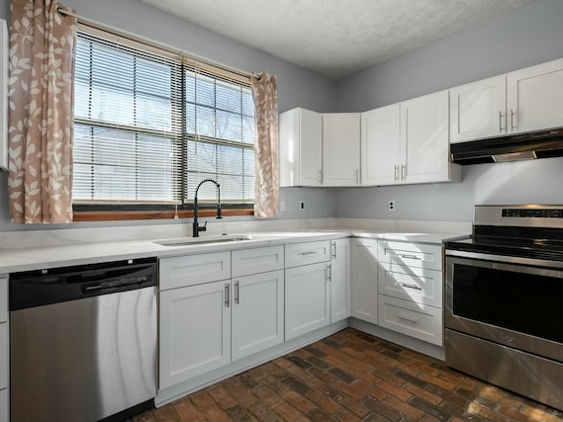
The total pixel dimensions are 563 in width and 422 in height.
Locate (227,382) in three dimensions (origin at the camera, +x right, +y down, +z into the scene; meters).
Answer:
(-0.37, 1.17, 2.19)

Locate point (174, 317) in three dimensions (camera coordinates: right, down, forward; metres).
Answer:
(-0.64, 0.65, 1.96)

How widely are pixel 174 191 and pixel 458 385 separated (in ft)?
8.28

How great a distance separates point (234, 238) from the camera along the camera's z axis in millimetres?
2695

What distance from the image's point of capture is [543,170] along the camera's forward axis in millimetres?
2396

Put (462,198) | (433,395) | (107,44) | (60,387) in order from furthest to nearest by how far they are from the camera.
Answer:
(462,198), (107,44), (433,395), (60,387)

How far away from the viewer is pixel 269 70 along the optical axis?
3.38 meters

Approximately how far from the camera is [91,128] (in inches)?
91.2

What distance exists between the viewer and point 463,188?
2.85m

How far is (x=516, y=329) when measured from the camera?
6.53 ft

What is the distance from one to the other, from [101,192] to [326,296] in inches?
77.9

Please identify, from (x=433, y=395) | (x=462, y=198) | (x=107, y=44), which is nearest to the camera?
(x=433, y=395)

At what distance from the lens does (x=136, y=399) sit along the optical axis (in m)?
1.82

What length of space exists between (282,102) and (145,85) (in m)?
1.42

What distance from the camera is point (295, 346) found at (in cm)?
267

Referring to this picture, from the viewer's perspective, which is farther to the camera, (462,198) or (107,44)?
(462,198)

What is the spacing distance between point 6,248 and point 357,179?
9.47 feet

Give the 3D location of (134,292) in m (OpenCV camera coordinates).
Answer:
(-0.81, 0.45, 1.80)

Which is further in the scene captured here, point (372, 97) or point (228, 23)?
point (372, 97)

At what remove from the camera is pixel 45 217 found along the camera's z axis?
205cm

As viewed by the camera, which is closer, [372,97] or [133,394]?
[133,394]

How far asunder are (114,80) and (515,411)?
3402 mm

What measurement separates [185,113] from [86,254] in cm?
151
